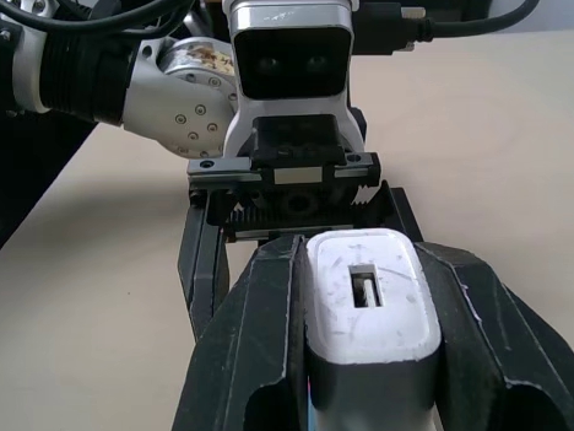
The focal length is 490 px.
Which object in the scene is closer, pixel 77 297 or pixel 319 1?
pixel 319 1

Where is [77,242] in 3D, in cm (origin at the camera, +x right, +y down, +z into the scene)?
(-11.3, 1.5, 27.1)

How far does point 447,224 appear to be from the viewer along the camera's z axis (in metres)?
0.264

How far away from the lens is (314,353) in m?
0.073

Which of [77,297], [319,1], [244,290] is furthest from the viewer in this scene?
[77,297]

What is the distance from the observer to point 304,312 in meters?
0.079

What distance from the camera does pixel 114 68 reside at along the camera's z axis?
25.2 centimetres

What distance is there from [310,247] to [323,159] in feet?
0.316

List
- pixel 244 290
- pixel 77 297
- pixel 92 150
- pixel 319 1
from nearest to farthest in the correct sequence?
pixel 244 290, pixel 319 1, pixel 77 297, pixel 92 150

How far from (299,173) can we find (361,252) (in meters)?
0.100

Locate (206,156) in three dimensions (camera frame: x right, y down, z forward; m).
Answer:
(-0.046, -0.034, 0.285)

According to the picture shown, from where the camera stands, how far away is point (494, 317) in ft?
0.215

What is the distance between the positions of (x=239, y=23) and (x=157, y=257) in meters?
0.136

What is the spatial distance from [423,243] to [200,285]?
0.084 m

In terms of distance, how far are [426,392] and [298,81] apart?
137 millimetres

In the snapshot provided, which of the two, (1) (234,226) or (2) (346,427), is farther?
(1) (234,226)

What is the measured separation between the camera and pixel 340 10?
0.160 meters

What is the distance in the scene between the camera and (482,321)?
0.065 metres

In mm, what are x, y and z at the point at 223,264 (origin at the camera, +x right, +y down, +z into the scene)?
(-22, 18, 176)

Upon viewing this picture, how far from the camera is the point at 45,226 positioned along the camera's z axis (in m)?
0.287

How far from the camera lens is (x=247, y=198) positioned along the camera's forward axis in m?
0.203

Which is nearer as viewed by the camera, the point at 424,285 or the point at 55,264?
the point at 424,285
